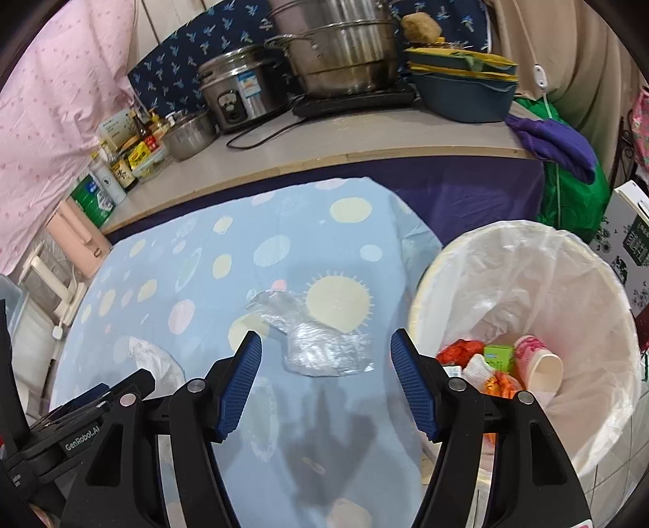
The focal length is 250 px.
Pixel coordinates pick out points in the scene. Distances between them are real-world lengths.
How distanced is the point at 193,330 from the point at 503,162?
610mm

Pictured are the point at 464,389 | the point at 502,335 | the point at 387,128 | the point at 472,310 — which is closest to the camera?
the point at 464,389

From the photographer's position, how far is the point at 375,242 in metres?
0.273

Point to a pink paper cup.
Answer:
[537, 362]

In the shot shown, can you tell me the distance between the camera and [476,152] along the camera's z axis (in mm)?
304

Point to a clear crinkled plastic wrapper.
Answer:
(314,339)

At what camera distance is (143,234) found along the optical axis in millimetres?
458

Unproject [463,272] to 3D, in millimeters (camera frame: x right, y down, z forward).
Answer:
(141, 0, 230)

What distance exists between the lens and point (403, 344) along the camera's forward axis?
0.336ft

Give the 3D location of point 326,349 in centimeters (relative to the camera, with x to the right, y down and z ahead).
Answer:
(0.0, 6.1, 19.7)

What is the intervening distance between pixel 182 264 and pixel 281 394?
0.831ft

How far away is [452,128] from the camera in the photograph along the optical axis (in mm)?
350

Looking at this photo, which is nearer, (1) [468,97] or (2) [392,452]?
(2) [392,452]

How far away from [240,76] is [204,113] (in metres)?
0.171

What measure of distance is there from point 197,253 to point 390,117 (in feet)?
1.423

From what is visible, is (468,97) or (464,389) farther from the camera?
(468,97)

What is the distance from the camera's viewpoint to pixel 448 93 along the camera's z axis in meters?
0.324

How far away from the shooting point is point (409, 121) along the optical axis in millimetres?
396

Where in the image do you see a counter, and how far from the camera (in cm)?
(365, 142), 36.5 cm

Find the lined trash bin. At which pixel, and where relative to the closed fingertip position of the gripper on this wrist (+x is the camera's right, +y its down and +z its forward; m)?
(527, 260), offset (0.221, -0.050, 0.083)

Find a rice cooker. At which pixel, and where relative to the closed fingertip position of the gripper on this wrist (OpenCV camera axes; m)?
(235,96), offset (-0.247, -0.515, 0.396)

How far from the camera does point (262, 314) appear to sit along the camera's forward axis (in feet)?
0.662

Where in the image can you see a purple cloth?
[555,142]
